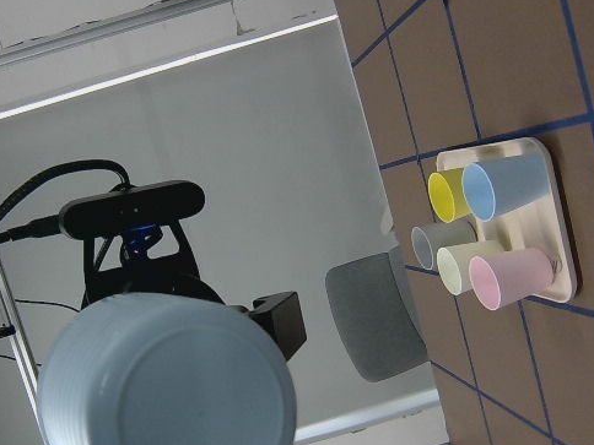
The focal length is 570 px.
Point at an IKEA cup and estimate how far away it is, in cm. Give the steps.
Position in the image: (503, 184)
Edges: (500, 158), (512, 210)
Apparent size = sqrt((512 - 500)**2 + (210 - 158)**2) = 53 px
Actual size ~ 6.5 cm
Distance = focal length * actual size / apparent size = 570 * 6.5 / 53 = 69.9 cm
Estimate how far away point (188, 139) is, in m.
2.49
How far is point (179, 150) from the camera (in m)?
2.49
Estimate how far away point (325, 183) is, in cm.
250.4
